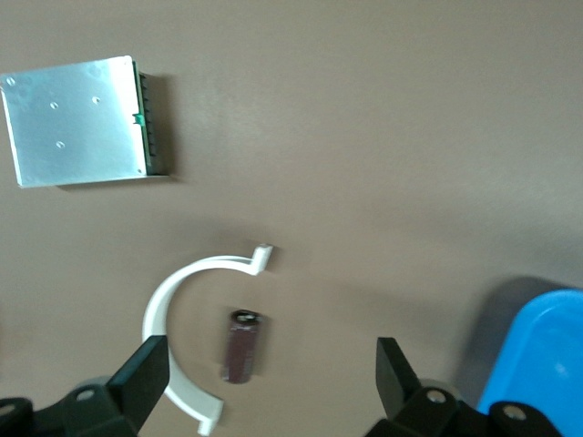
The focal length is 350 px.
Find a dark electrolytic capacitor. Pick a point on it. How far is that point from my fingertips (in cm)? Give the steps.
Where the fingertips would meet: at (272, 355), depth ≈ 16.4 cm
Dark electrolytic capacitor: at (246, 322), depth ≈ 31.8 cm
Forward = object depth − fingertip depth = 31.8 − 16.4 = 15.4 cm
Right of the fingertips ≈ -3.3 cm
Down from the fingertips ≈ 2.8 cm
Straight-line distance = √(forward² + right² + down²) = √(15.4² + (-3.3)² + 2.8²) = 16.0 cm
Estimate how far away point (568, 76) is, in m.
0.265
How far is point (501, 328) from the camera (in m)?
0.300
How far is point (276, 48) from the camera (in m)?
0.299
